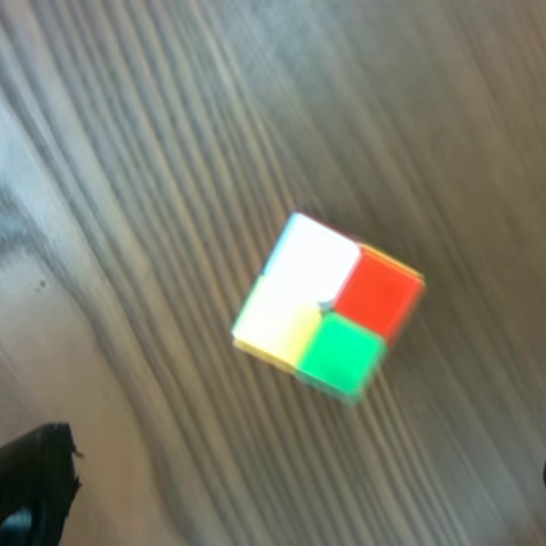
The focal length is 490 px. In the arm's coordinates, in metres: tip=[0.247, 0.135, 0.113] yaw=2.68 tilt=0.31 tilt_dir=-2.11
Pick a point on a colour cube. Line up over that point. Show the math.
Colour cube: at (331, 302)
Spot straight below the gripper: (304, 339)
Error right in the image ≈ 0.009 m
Error up in the image ≈ 0.013 m
Image right, in the arm's axes = (cos(yaw), sin(yaw)) = (cos(2.68), sin(2.68)) = (-0.895, 0.445)
Image up, in the arm's axes = (-sin(yaw), cos(yaw)) = (-0.445, -0.895)
Move = error right · image right + error up · image up = 0.009 · (-0.895, 0.445) + 0.013 · (-0.445, -0.895) = (-0.014, -0.008) m
Goal = tip + move = (0.247, 0.135) + (-0.014, -0.008) = (0.233, 0.127) m
Length of the move = √((-0.014)² + (-0.008)²) = 0.016 m
Already lined up (within 0.02 m)? 0.016 < 0.02, so yes
